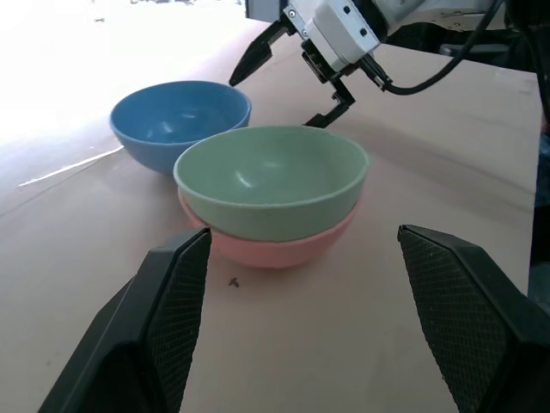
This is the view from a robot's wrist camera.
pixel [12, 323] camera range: 0.21 m
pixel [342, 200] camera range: 0.20 m
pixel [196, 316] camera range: 0.08 m
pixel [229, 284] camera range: 0.23 m
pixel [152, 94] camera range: 0.35 m
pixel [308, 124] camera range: 0.34 m
